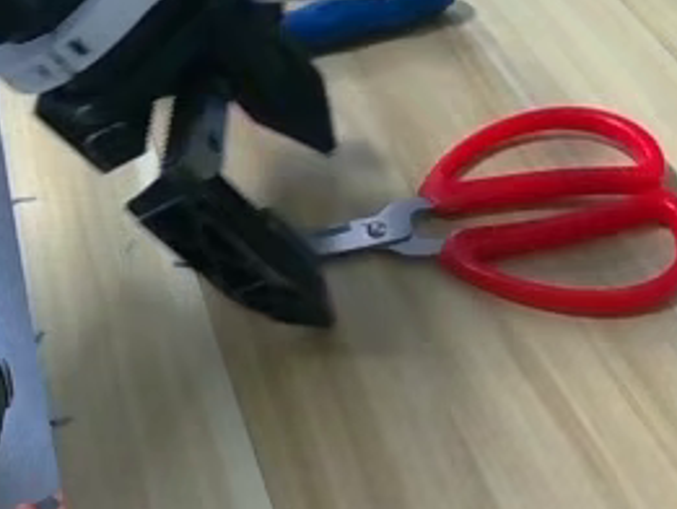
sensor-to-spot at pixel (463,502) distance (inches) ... 10.7
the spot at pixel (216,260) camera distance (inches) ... 11.3
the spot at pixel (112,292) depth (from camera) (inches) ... 12.9
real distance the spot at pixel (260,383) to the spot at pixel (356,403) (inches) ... 1.2
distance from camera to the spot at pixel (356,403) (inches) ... 11.6
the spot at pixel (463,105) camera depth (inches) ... 15.3
